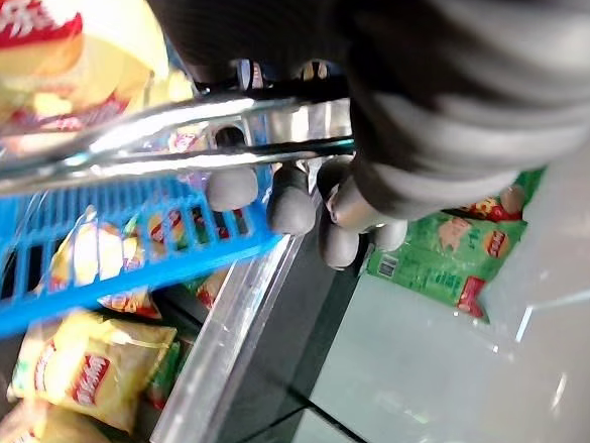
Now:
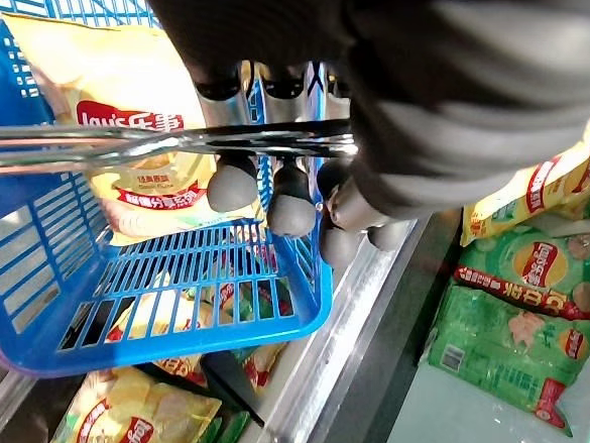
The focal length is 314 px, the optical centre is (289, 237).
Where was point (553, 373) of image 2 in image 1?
[475, 272]
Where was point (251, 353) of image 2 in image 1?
[203, 282]
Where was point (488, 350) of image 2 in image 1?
[419, 256]
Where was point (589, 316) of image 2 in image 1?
[514, 217]
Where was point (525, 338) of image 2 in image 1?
[452, 242]
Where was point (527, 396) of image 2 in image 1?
[451, 293]
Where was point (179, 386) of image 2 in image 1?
[130, 321]
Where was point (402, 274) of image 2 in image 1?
hidden
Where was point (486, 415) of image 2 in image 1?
[416, 312]
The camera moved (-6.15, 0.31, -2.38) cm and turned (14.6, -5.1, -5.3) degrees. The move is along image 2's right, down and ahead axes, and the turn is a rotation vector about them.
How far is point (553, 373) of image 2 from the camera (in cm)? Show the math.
In image 1: (475, 272)
Lens distortion: small
Corrected for the turn = (475, 272) rotated by (-14.6, 5.1, 5.3) degrees = (522, 384)
Parallax in x = 522 − 553 = -31 px
Pixels from centre = 522 − 289 = 233 px
Depth = (focal length × move right − pixels from centre × move ahead) / parallax = (314 × (-6.15) − 233 × (-2.38)) / (-31) = (-1931.1 − (-554.54)) / (-31) = -1376.56 / (-31) = 44.4 cm
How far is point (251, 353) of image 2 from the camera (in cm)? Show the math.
In image 1: (203, 282)
Lens distortion: small
Corrected for the turn = (203, 282) rotated by (-14.6, 5.1, 5.3) degrees = (220, 359)
Parallax in x = 220 − 251 = -31 px
Pixels from centre = 220 − 289 = -69 px
Depth = (focal length × move right − pixels from centre × move ahead) / parallax = (314 × (-6.15) − (-69) × (-2.38)) / (-31) = (-1931.1 − 164.22) / (-31) = -2095.32 / (-31) = 67.6 cm
